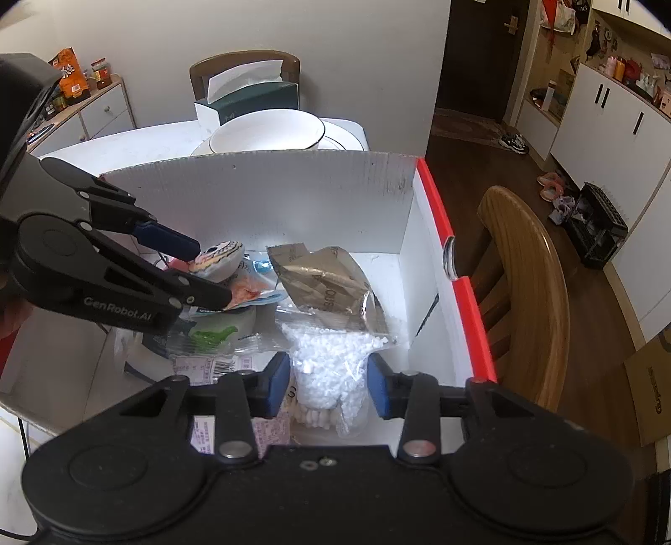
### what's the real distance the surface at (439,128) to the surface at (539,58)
About 1.21 m.

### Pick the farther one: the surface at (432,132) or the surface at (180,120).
The surface at (432,132) is deeper.

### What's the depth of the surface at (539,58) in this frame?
About 1.61 m from the camera.

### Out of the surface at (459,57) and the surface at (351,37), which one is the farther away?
Probably the surface at (459,57).

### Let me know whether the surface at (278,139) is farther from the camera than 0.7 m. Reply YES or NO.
NO.

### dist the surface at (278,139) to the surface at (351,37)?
About 0.89 m, straight-line.

